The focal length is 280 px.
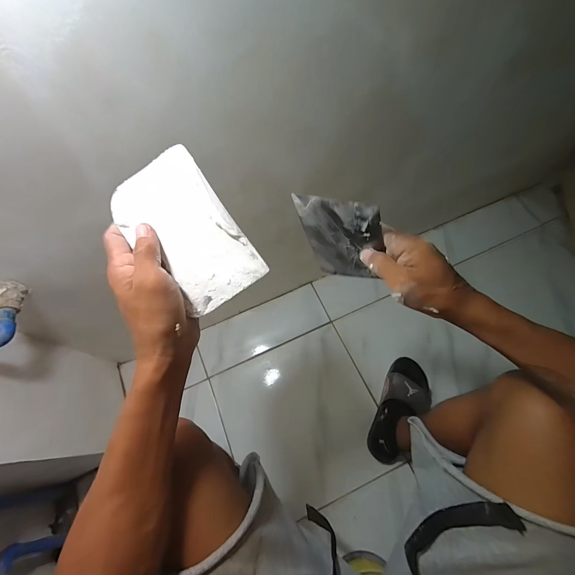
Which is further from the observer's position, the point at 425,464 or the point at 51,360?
the point at 51,360

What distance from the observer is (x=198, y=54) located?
347mm

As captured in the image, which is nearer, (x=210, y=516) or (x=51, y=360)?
(x=210, y=516)

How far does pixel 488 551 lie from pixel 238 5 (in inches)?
27.05

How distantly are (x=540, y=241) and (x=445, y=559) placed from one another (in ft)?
3.089

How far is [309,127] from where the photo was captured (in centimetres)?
48.4

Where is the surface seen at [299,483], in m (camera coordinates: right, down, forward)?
(0.029, 0.478, 0.691)

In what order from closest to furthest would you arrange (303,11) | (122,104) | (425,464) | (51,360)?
(122,104) → (303,11) → (425,464) → (51,360)

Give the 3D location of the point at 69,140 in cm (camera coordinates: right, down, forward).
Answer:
(-25.5, -17.2, 33.2)

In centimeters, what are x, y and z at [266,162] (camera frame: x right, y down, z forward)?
(-3.8, -22.3, 50.4)

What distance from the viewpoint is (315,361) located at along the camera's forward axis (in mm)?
817

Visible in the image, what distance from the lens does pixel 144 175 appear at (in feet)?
0.883

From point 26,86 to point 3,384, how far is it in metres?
0.463

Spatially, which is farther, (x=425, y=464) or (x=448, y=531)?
(x=425, y=464)

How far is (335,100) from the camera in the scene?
1.499 ft

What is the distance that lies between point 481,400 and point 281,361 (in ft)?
1.771

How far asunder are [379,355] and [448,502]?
0.451m

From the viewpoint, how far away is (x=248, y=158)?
484 mm

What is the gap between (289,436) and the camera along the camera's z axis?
74.6cm

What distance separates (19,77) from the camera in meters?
0.277

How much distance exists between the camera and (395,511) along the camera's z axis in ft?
2.223

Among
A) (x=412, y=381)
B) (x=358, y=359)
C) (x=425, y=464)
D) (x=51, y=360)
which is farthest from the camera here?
(x=358, y=359)

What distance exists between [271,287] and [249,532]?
60.5 cm
